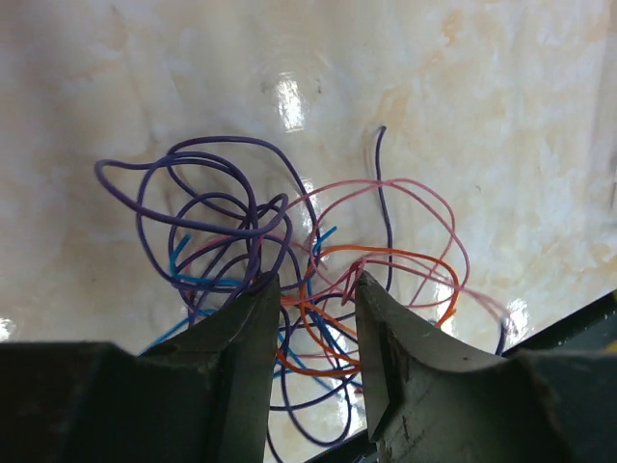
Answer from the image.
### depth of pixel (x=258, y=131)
15.0 centimeters

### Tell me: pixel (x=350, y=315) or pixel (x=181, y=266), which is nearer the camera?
pixel (x=181, y=266)

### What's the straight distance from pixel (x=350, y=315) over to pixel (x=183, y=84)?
13.2 centimeters

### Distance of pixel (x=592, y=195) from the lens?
25.5 centimeters

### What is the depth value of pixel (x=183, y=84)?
13.4 centimeters

